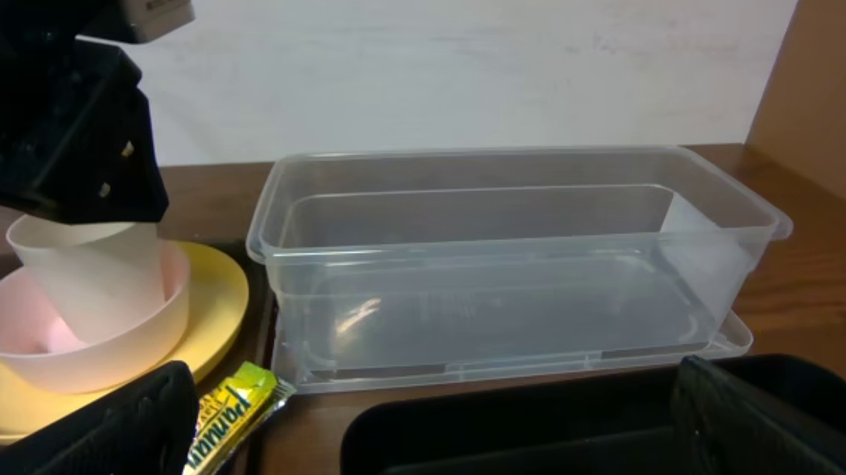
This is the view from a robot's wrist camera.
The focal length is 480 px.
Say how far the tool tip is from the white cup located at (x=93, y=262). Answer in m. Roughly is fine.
The gap is 0.26 metres.
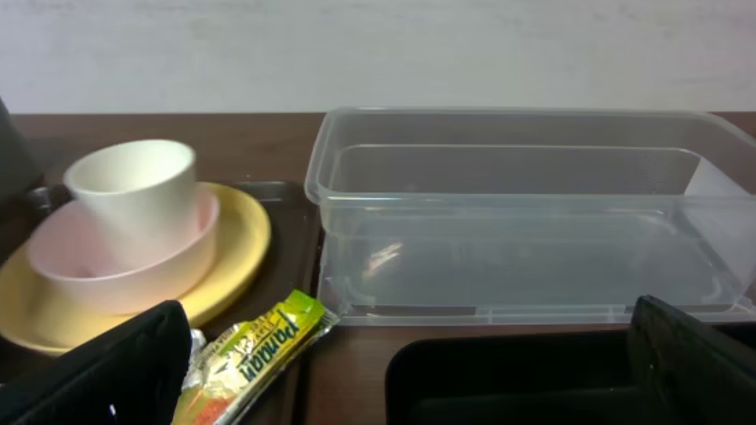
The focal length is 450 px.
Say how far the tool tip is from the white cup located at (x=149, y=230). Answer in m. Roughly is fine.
The gap is 0.26 metres.
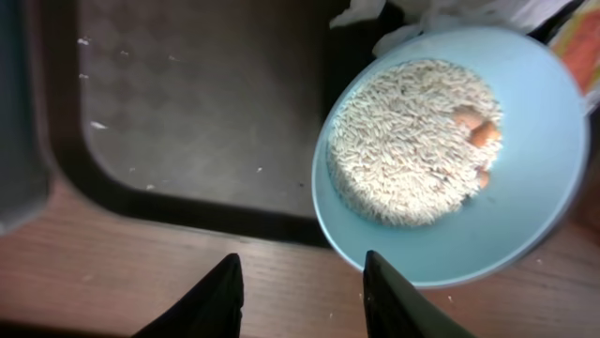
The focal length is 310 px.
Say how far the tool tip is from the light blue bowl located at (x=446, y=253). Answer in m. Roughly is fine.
The gap is 0.11 metres.
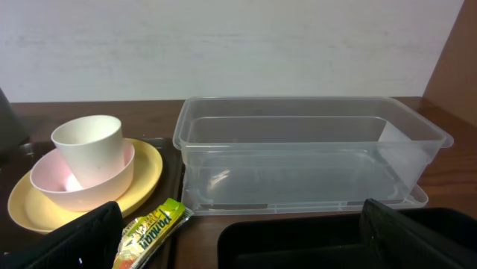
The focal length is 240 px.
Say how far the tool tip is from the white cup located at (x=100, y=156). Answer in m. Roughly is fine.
The gap is 0.26 metres.
